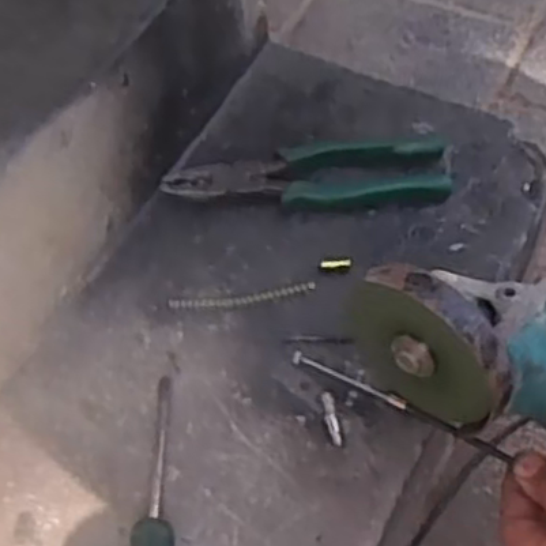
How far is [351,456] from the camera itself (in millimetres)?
527

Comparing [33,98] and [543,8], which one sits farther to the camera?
[543,8]

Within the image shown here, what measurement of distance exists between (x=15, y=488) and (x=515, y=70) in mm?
706

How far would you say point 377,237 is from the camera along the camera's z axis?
2.034 feet

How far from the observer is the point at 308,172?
64.5cm

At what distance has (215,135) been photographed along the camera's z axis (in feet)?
2.245

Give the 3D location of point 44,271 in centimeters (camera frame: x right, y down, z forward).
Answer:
(-14.9, -0.1, 56.2)

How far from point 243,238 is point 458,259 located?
15.1 cm

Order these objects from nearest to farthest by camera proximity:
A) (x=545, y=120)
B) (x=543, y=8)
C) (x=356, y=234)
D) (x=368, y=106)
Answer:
(x=356, y=234) → (x=368, y=106) → (x=545, y=120) → (x=543, y=8)

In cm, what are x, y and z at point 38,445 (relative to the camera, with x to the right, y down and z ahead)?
(-14.5, 10.7, 53.3)

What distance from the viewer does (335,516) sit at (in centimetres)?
50.2

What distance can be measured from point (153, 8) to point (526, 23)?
0.579 meters

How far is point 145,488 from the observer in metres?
0.516

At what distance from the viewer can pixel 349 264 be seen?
1.979 ft

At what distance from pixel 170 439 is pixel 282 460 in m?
0.070

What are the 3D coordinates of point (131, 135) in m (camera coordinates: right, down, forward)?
(-0.097, -0.094, 0.595)

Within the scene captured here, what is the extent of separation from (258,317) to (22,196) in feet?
0.570

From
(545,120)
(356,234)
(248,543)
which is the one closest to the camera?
(248,543)

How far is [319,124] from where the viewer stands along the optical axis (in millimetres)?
684

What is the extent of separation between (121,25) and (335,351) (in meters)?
0.251

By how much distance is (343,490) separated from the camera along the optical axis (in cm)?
51.5

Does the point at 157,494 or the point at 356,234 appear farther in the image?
the point at 356,234

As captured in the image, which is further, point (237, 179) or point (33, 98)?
point (237, 179)
